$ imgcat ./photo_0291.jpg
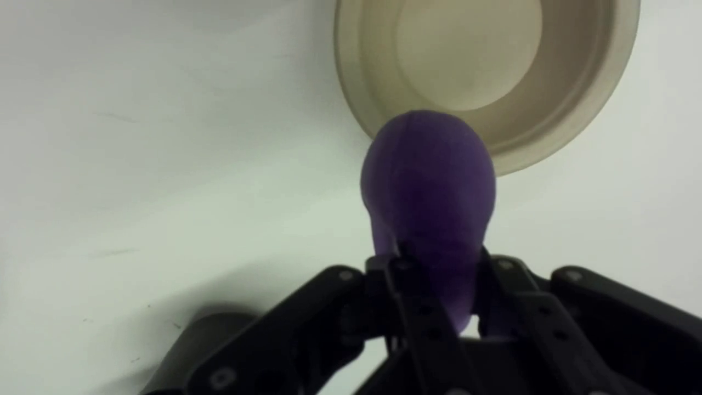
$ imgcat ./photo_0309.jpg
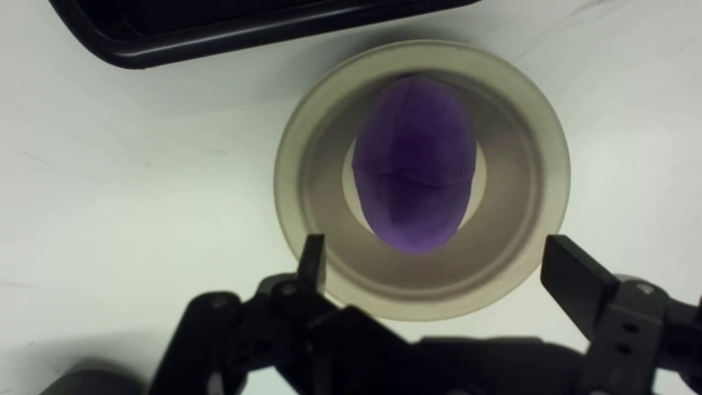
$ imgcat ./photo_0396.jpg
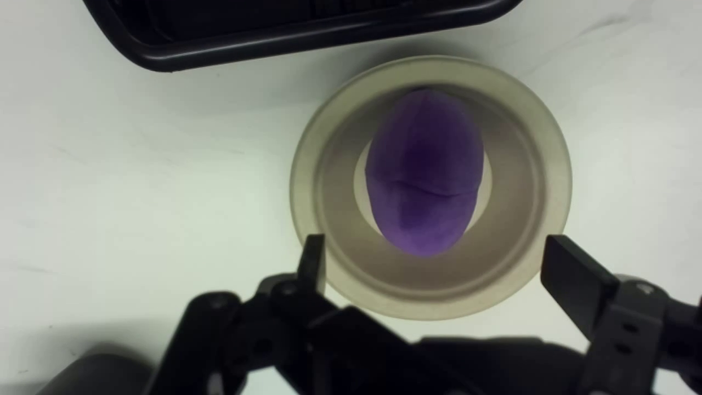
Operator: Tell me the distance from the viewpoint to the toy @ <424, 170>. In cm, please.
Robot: 18.9
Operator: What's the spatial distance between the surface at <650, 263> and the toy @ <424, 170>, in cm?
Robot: 19.2
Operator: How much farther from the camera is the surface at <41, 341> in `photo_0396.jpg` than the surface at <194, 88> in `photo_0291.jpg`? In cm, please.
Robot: 8.0
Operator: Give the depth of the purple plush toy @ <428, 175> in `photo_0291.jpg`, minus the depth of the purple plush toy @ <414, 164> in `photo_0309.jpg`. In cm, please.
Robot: -3.7
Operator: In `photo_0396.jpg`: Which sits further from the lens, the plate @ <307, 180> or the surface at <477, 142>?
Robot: plate @ <307, 180>
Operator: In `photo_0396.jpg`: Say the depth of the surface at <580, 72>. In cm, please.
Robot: 23.4
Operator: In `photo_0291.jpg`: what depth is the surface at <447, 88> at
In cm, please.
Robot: 25.8
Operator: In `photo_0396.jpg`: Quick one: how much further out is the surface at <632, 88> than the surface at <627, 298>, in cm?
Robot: 12.5
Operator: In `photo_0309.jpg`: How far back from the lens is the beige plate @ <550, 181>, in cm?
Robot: 21.8
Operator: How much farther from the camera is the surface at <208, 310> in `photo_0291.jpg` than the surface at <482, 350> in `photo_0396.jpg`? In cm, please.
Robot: 23.8
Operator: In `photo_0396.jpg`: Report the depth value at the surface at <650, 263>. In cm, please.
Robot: 26.9
